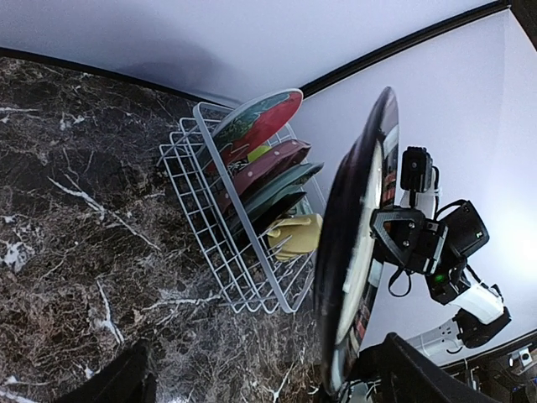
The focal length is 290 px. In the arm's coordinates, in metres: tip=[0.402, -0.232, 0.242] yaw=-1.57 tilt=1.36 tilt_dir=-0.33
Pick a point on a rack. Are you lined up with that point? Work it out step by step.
Rack: pixel (277, 290)
Where the gripper would land if it went straight down: (56, 362)
Offset right in the image ≈ 0.193 m
Offset up in the image ≈ 0.139 m
Image right, in the arm's axes = (cos(yaw), sin(yaw)) = (cos(-1.57), sin(-1.57)) = (0.001, -1.000)
Image up, in the arm's axes = (-sin(yaw), cos(yaw)) = (1.000, 0.001)
Move = offset right × image right + offset up × image up = 0.193 × (0.001, -1.000) + 0.139 × (1.000, 0.001) = (0.139, -0.193) m
Goal = tip + move = (0.402, -0.232) + (0.139, -0.193) = (0.541, -0.425) m
Length of the move = √(0.139² + (-0.193)²) = 0.238 m
Lined up (within 0.02 m)? 0.238 ≥ 0.02, so no
